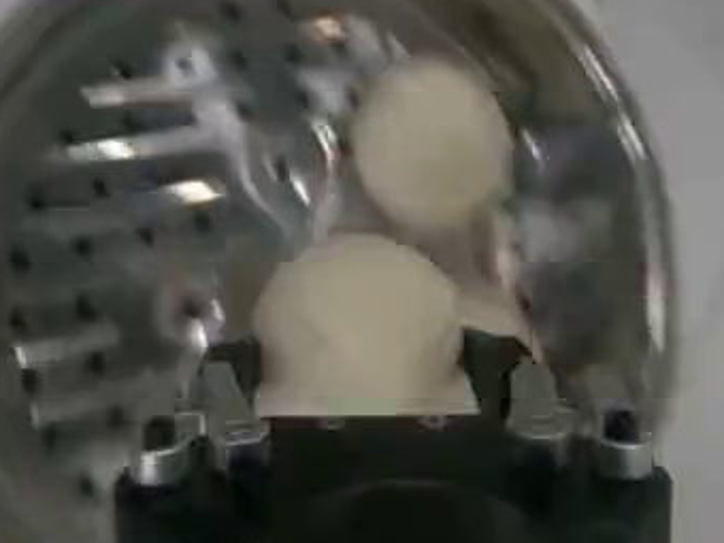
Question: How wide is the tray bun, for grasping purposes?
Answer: 68 millimetres.

